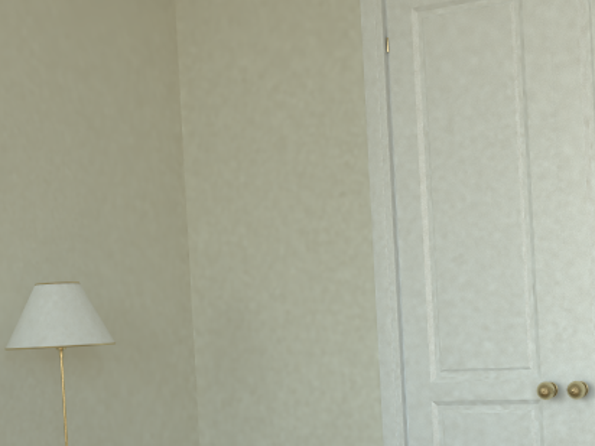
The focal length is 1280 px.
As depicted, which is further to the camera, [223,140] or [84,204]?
[223,140]

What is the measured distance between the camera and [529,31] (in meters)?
4.91

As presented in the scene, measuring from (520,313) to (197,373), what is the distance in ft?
5.21

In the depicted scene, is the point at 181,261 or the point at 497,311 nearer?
the point at 497,311

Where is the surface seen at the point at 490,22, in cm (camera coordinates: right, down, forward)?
(75, -77, 501)

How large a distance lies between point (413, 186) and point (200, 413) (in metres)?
1.45

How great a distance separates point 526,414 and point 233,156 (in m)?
1.74

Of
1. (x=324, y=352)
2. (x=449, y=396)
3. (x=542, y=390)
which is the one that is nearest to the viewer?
(x=542, y=390)

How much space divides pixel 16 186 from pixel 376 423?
66.4 inches

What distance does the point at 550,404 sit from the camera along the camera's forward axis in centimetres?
479

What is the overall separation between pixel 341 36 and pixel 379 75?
10.2 inches

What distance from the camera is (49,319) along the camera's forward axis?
449 centimetres

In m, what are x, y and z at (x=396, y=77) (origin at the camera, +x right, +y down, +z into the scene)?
(0.40, -0.59, 5.23)

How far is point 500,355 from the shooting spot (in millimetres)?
4919

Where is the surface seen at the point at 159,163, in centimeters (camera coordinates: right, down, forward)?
(-59, -25, 566)

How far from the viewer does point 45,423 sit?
16.2ft

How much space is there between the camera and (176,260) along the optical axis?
18.7ft

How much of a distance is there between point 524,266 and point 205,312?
154 cm

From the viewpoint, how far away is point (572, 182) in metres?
4.78

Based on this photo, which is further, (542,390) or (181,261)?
(181,261)

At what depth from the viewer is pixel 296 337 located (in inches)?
214

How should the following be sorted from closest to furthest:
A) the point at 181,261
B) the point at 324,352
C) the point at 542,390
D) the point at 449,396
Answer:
the point at 542,390, the point at 449,396, the point at 324,352, the point at 181,261

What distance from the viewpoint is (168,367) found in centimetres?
558
